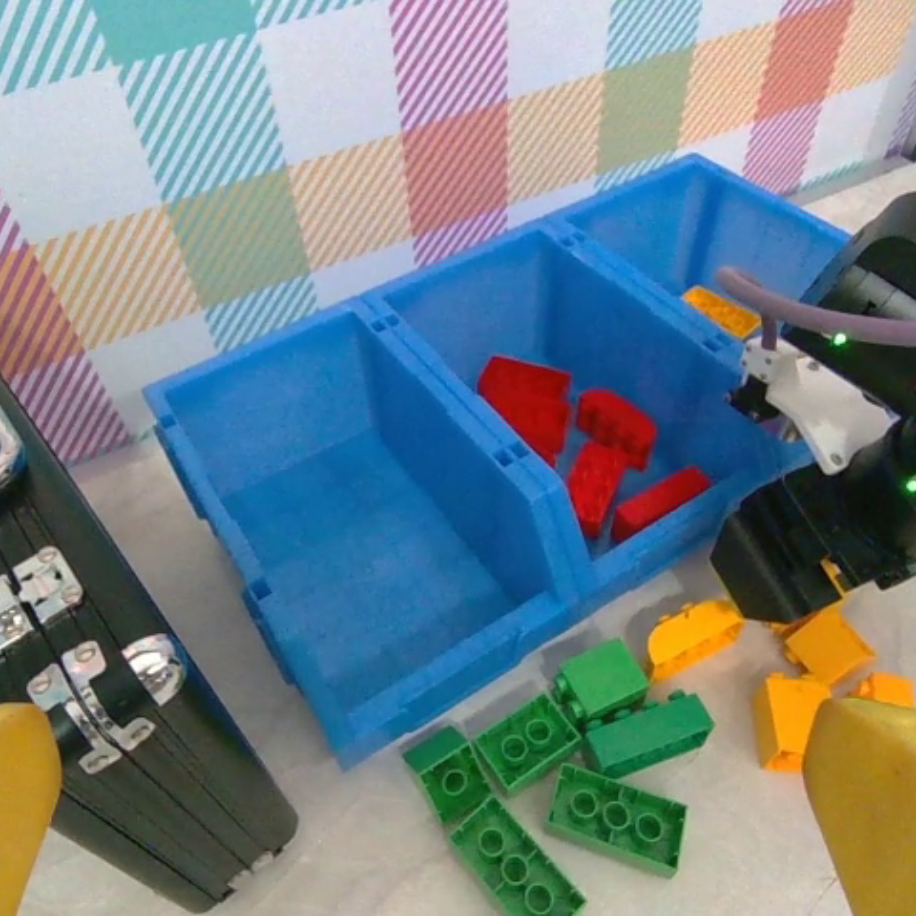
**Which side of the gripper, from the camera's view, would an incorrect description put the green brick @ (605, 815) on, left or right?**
left

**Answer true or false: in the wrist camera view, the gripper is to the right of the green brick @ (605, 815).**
false

